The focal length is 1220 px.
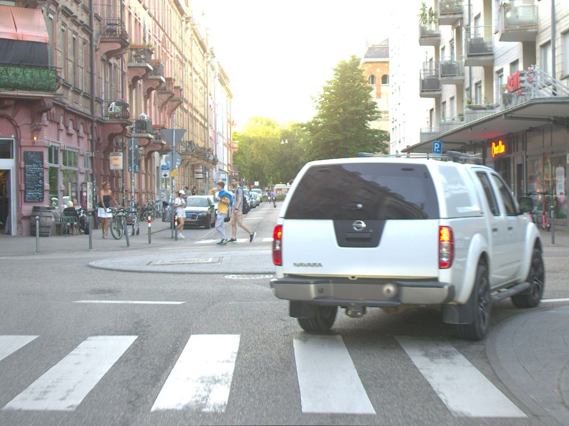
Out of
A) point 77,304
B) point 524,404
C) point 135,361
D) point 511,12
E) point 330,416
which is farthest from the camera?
point 511,12

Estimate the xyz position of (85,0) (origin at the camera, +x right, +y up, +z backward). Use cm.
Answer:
(-745, 792, -4552)

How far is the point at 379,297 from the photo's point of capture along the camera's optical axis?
35.7 ft

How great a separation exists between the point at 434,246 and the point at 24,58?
2894cm

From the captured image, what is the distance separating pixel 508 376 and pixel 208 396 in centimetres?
259

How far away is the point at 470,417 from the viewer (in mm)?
8142

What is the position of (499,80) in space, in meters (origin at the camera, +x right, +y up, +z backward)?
(8.61, 5.28, -48.95)

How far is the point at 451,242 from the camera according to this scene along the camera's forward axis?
1065 centimetres

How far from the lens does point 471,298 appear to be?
1112 centimetres

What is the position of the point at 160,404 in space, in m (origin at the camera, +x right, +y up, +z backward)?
(-0.85, -1.32, -8.39)

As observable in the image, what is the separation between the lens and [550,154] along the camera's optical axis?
40644 millimetres

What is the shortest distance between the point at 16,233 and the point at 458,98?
2806 cm

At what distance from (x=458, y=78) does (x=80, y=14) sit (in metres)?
18.7

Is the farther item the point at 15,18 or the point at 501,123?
the point at 501,123

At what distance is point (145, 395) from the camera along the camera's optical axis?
347 inches

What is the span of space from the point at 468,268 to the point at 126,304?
5875mm

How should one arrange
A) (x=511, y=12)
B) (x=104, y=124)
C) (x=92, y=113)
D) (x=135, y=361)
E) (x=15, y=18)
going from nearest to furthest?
1. (x=135, y=361)
2. (x=15, y=18)
3. (x=511, y=12)
4. (x=92, y=113)
5. (x=104, y=124)

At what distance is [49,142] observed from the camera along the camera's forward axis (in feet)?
128

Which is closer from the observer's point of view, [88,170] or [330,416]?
[330,416]

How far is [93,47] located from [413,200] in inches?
1506

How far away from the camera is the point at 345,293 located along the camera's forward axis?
1097 cm

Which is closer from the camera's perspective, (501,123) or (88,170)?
(501,123)

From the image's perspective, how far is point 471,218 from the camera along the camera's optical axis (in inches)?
444
